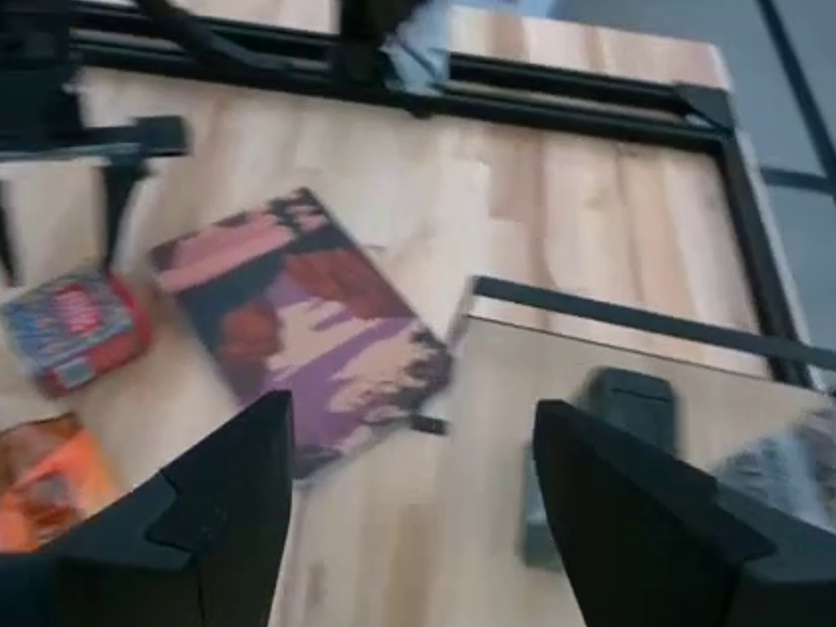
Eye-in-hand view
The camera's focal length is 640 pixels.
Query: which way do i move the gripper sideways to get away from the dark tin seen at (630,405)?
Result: left
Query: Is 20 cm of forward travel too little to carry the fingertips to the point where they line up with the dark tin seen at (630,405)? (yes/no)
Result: no
